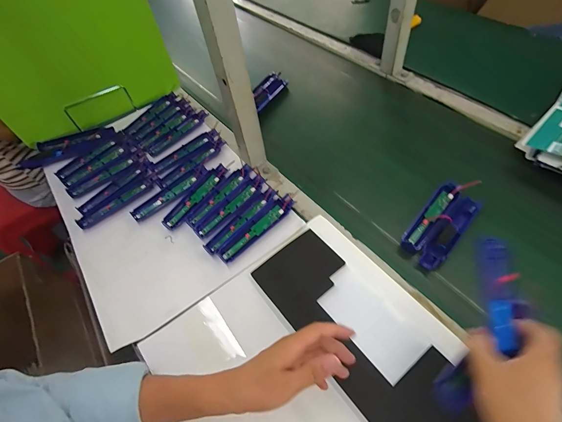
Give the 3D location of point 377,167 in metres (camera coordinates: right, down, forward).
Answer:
(0.310, -0.140, 1.002)

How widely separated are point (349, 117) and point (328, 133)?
0.240ft

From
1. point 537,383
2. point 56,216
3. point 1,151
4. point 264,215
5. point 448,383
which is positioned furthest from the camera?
point 56,216

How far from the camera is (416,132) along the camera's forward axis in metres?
0.945

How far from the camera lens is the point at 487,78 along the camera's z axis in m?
0.905

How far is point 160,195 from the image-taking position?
627 millimetres

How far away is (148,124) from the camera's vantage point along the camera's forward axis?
0.771 m

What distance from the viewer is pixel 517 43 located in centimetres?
86.6

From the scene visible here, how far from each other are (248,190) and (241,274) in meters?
0.172

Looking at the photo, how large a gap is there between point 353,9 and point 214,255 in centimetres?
107.9

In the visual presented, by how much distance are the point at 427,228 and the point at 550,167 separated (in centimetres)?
25.3

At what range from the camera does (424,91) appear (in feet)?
2.549

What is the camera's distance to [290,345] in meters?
0.344

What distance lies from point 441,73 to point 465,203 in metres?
0.592

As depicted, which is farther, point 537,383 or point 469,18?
point 469,18

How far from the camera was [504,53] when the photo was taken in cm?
87.9

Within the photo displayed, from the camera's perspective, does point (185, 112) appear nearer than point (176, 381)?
No

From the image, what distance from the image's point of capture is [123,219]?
0.601 m

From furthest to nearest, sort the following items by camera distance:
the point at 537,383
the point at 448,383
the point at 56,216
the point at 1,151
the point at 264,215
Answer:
the point at 56,216
the point at 1,151
the point at 264,215
the point at 448,383
the point at 537,383

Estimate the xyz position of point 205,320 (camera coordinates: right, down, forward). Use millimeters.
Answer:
(-119, 172, 493)

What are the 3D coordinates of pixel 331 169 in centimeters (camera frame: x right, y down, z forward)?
(16.1, -13.2, 99.9)

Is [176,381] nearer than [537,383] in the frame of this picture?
No

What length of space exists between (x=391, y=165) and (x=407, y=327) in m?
0.644
